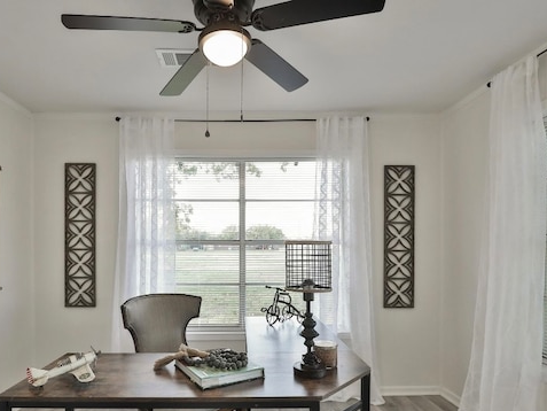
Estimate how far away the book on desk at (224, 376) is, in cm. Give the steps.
Endpoints: (176, 367), (264, 370)
True span ~ 37.3 cm
Span in pixels = sqrt((264 - 176)**2 + (370 - 367)**2) = 88 px
Focal length ~ 410 px
Distance from the camera = focal length * true span / span in pixels = 410 * 37.3 / 88 = 173.8 cm
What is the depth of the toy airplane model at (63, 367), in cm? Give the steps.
Endpoints: (26, 373), (96, 359)
True span ~ 30.6 cm
Span in pixels = sqrt((96 - 26)**2 + (373 - 359)**2) = 71 px
Distance from the camera = focal length * true span / span in pixels = 410 * 30.6 / 71 = 176.7 cm
